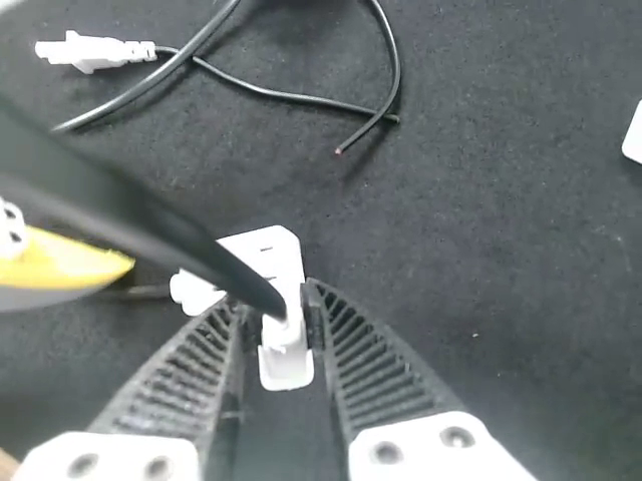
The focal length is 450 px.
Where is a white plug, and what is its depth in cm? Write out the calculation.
Position in the image: (90, 54)
Edge pixels: (92, 72), (97, 37)
Apparent size = √((97 - 92)² + (72 - 37)²) = 35 px
Physical size ≈ 1.8 cm
Distance from the camera = focal length · physical size / apparent size = 450 · 1.8 / 35 = 23.1 cm
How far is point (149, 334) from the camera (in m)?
0.20
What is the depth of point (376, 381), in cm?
9.2
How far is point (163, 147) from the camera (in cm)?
21.9
